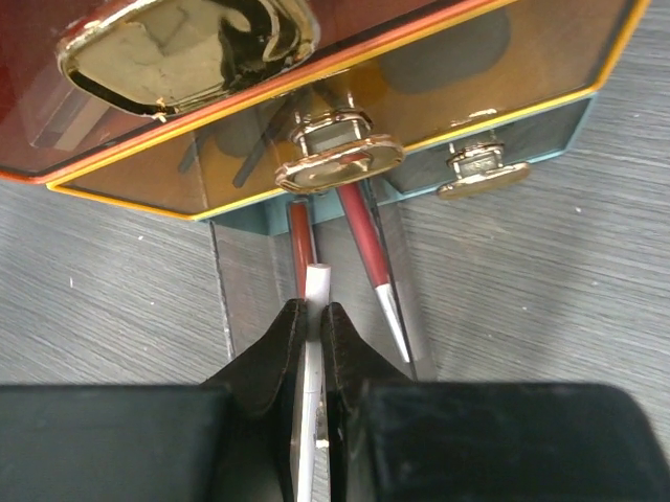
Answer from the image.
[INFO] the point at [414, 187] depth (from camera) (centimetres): 23
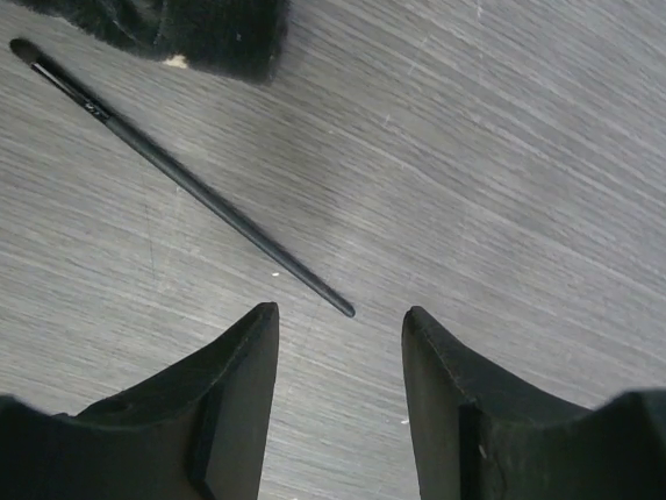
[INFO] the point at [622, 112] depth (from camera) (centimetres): 22
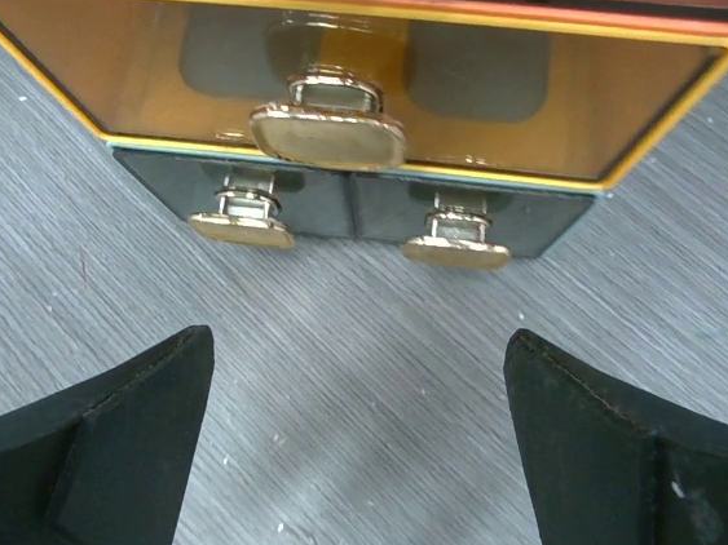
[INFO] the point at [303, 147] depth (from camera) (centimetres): 14
